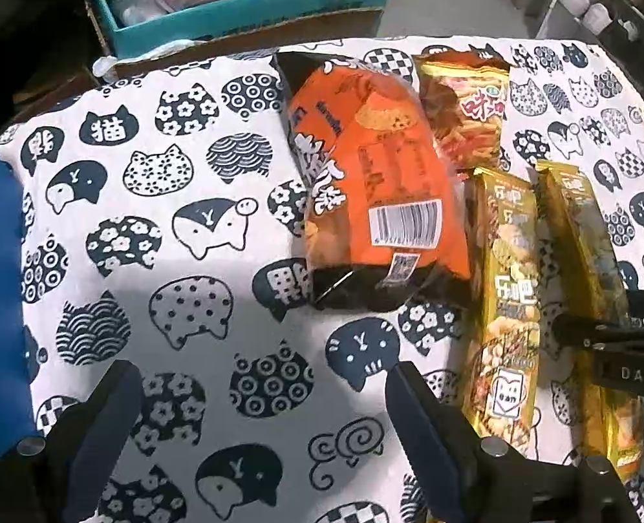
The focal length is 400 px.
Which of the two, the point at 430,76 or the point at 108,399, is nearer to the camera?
the point at 108,399

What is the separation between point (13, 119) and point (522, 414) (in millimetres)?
795

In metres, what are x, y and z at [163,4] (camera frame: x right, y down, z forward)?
(-0.150, -0.262, 0.315)

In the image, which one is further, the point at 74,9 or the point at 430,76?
the point at 74,9

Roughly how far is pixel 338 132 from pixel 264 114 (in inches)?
2.97

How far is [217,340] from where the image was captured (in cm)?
18.7

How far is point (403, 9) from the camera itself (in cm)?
99.3

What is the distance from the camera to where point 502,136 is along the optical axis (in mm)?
286

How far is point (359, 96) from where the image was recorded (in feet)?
0.615

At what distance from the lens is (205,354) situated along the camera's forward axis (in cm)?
18.2

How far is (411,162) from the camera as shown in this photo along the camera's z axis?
0.173 m

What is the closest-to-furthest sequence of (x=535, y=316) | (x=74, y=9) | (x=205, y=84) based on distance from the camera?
(x=535, y=316), (x=205, y=84), (x=74, y=9)

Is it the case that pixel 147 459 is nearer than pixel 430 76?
Yes

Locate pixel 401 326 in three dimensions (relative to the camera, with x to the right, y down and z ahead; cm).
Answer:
(4.4, 3.5, 21.4)

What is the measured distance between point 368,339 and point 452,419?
0.397 ft

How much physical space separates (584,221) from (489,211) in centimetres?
6.7

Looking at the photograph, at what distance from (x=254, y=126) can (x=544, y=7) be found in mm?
1445

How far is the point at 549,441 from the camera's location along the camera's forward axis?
0.193 meters

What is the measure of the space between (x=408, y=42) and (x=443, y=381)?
9.98 inches

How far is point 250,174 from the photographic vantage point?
23.1 cm

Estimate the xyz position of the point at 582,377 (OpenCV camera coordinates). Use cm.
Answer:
(16.7, 7.1, 20.3)

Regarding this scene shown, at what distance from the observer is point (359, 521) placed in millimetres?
163

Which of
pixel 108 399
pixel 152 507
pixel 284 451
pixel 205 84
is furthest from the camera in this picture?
pixel 205 84
